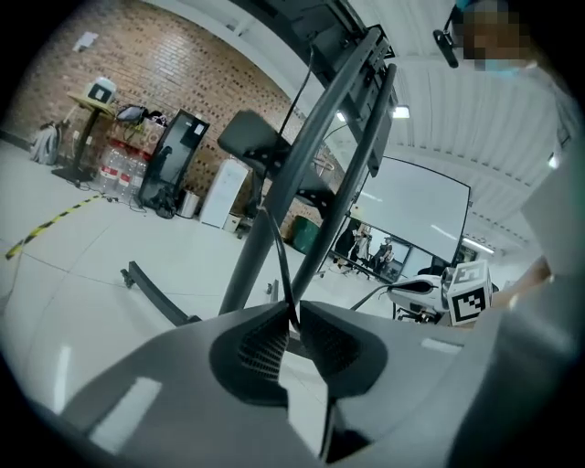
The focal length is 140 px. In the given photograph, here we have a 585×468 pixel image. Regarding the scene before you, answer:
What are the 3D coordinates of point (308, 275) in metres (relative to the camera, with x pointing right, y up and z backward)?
(0.051, -0.120, -0.387)

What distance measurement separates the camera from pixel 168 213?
3.549 ft

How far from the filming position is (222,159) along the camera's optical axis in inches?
66.21

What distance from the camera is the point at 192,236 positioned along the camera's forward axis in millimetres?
1065

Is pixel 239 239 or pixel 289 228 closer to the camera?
pixel 239 239

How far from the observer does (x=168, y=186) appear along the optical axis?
44.29 inches

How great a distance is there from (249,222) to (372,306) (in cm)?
213.9

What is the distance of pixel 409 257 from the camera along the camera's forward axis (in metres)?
4.129

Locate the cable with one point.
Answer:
(283, 266)

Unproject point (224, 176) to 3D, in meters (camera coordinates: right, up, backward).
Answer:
(-0.795, 0.686, -1.493)

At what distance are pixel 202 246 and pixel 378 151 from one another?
4.539ft

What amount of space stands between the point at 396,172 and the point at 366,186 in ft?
1.286

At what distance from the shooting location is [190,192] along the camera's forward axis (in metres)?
1.397

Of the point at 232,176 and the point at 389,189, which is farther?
the point at 232,176

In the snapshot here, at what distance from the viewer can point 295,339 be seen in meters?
0.392

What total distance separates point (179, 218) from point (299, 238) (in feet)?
6.886

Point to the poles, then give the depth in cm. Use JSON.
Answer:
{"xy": [302, 144], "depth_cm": 22.9}

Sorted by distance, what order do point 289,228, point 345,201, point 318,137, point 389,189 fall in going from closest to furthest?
point 318,137, point 345,201, point 389,189, point 289,228

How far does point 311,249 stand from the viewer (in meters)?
0.389
